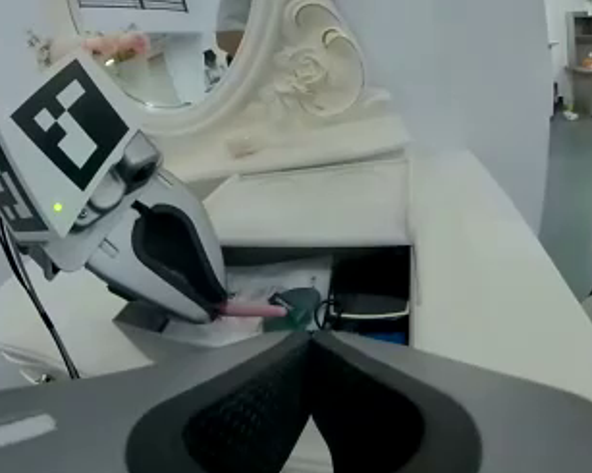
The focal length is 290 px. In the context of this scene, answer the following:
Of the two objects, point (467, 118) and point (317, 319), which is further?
point (467, 118)

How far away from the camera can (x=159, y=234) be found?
222 millimetres

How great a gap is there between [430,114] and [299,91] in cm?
22.6

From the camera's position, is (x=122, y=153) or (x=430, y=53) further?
(x=430, y=53)

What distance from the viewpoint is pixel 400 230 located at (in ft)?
0.692

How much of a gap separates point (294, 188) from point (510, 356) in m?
0.262

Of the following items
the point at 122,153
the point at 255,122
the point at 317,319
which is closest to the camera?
the point at 122,153

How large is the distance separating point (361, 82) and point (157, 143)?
42.3 centimetres

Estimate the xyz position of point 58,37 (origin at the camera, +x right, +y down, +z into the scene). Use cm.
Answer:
(-44.7, -34.1, 37.3)

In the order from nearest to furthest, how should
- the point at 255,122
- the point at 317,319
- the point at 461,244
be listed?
1. the point at 317,319
2. the point at 461,244
3. the point at 255,122

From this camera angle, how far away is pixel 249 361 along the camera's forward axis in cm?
8.2

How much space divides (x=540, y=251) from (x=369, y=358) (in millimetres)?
253

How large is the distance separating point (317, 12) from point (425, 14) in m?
0.174

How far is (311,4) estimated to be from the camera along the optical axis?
1.117ft

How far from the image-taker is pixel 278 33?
37.8 centimetres

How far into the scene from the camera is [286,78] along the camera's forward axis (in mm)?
422

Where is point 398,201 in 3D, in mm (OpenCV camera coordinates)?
(89, -29, 243)

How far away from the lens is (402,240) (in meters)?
0.207

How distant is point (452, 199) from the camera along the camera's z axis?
13.25 inches

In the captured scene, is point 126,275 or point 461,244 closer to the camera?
point 126,275

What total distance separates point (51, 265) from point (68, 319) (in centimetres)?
30.3

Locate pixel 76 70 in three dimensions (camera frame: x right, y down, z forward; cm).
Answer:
(-11.9, -8.3, 11.8)

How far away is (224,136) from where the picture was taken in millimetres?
514
